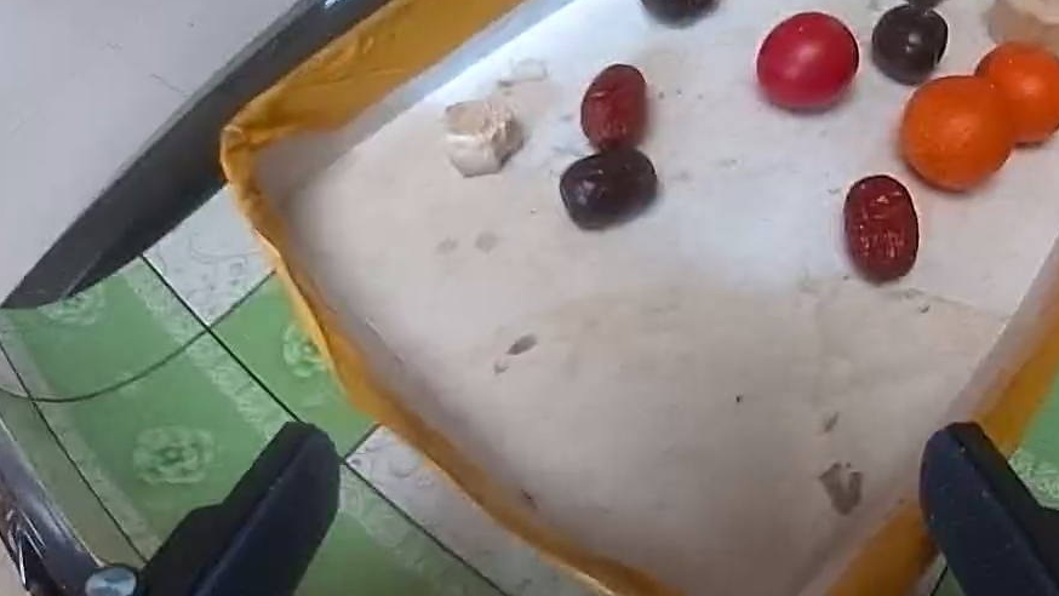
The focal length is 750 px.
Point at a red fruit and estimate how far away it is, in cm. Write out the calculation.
Position in the image: (808, 53)
Opposite edges: (807, 12), (807, 110)
Apparent span = 110 - 12 = 98 px
Actual span ≈ 3.0 cm
Depth = focal length * actual span / apparent span = 750 * 3.0 / 98 = 23.0 cm
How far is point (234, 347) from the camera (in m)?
0.183
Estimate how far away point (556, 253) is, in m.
0.200
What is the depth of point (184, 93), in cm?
127.6
